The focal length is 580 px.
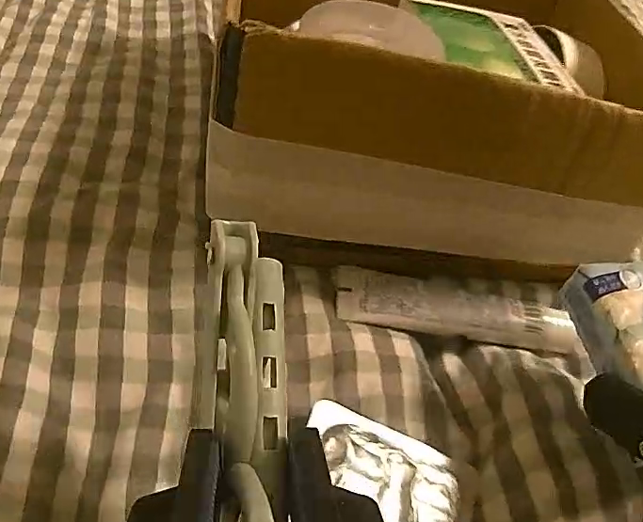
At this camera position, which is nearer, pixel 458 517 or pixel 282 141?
pixel 458 517

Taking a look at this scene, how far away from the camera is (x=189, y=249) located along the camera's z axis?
23.9 cm

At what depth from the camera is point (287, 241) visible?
9.72 inches

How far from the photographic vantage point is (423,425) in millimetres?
210

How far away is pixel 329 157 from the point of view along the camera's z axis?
0.210 m

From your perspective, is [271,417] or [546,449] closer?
[271,417]

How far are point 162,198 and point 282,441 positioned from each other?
0.167 m

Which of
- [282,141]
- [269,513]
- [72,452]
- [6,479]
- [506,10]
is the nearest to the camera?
[269,513]

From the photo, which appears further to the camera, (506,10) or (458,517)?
(506,10)

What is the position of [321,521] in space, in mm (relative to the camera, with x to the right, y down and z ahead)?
(1, 42, 87)

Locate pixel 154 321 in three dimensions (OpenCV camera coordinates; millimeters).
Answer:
(-64, 23, 216)

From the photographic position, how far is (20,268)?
214mm

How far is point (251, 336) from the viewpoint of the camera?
0.404 ft

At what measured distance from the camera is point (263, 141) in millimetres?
204

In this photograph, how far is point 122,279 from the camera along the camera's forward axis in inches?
8.73

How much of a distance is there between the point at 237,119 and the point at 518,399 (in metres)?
0.150

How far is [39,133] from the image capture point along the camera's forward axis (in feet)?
0.843

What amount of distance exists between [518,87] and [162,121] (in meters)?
0.185

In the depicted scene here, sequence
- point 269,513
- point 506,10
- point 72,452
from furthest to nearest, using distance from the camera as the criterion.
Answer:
point 506,10 > point 72,452 > point 269,513

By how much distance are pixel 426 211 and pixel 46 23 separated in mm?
284

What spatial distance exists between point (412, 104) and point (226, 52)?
0.065 meters

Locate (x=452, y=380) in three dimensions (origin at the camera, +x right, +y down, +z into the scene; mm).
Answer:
(57, 50, 240)

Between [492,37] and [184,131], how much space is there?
0.168 meters
